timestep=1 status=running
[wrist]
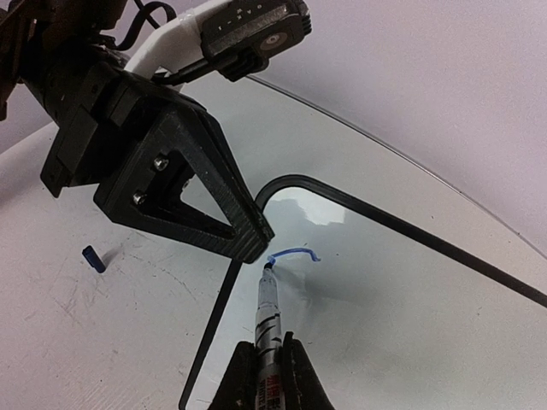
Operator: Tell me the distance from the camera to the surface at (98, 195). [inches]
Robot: 5.3 inches
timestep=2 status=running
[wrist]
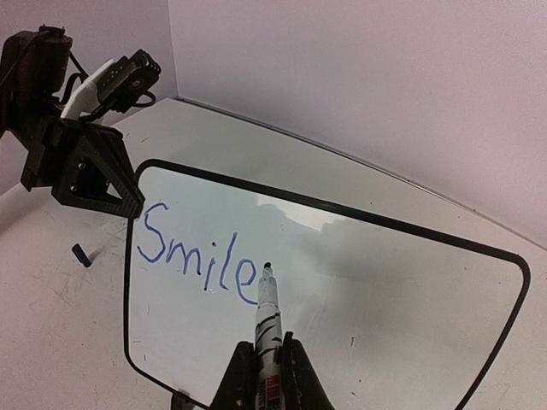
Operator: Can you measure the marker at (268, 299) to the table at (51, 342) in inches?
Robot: 13.2 inches
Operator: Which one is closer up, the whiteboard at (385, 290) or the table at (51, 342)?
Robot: the whiteboard
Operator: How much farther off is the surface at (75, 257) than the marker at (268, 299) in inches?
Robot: 9.9 inches
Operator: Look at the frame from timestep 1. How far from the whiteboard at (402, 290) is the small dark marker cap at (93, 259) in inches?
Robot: 11.1 inches
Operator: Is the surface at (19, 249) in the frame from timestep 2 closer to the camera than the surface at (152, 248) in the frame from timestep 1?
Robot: no
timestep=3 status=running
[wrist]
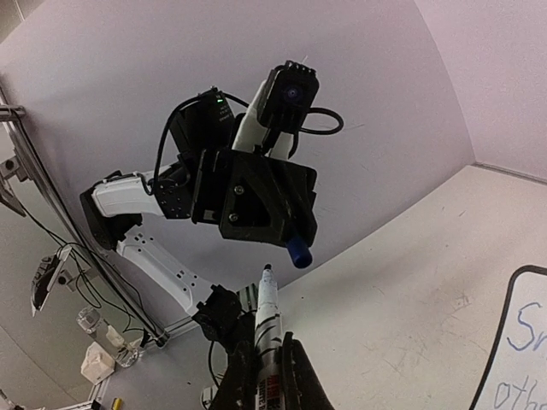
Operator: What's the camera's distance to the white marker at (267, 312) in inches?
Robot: 4.3 inches
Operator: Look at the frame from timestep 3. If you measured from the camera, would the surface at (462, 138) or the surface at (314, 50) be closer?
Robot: the surface at (314, 50)
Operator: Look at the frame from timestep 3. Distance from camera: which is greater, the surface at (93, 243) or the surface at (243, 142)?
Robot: the surface at (93, 243)
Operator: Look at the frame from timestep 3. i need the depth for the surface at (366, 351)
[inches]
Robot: 16.7 inches
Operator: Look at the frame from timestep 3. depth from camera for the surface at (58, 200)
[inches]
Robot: 23.3 inches
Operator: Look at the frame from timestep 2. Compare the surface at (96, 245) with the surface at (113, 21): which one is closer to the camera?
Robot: the surface at (96, 245)
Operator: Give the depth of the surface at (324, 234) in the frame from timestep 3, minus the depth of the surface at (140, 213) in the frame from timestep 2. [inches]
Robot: 19.7 inches
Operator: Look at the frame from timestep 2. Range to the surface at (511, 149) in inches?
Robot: 15.3 inches
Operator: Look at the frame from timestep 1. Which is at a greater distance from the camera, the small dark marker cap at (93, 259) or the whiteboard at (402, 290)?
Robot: the small dark marker cap
